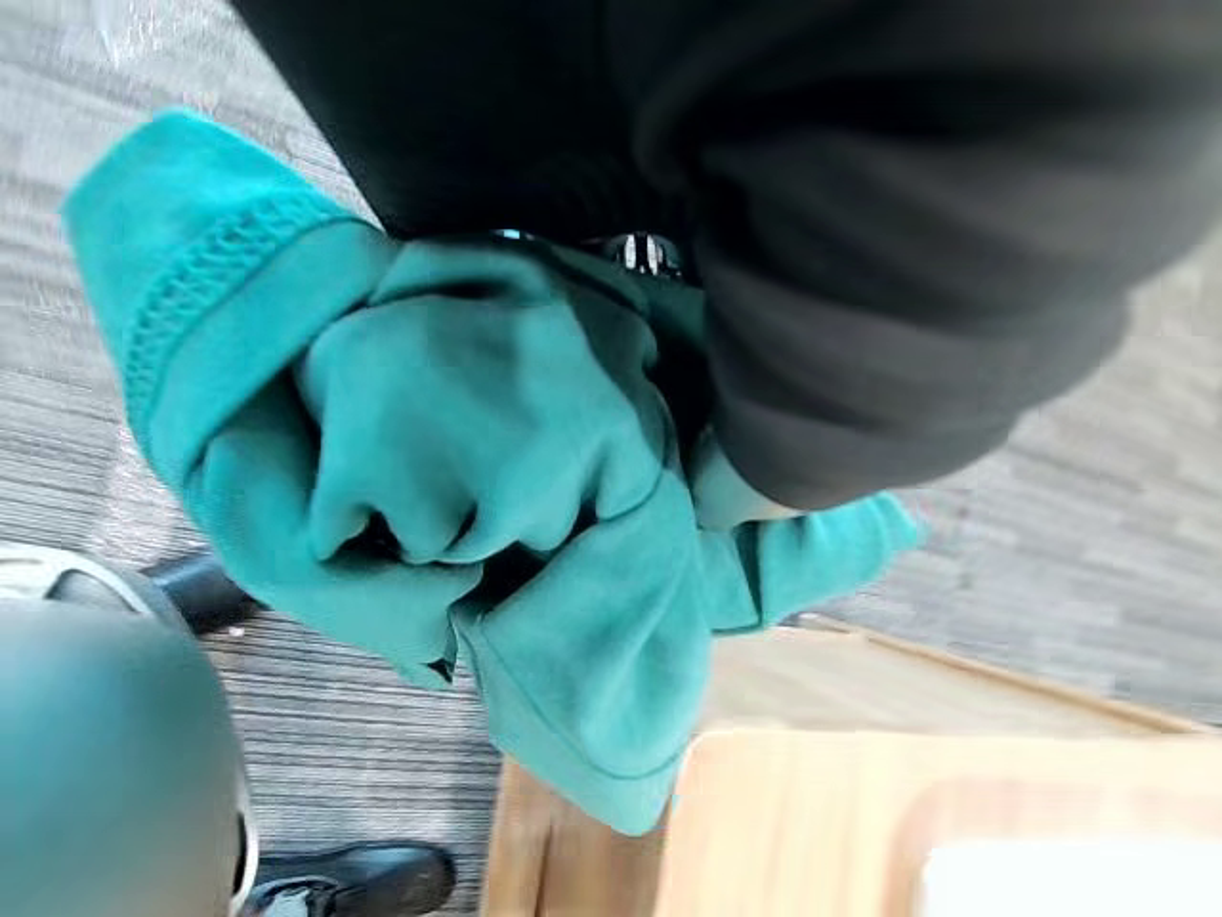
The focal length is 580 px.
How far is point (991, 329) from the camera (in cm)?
6.3
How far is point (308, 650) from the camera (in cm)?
58.9
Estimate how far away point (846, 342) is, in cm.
6.7
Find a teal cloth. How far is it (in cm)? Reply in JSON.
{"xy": [430, 505], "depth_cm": 7.1}
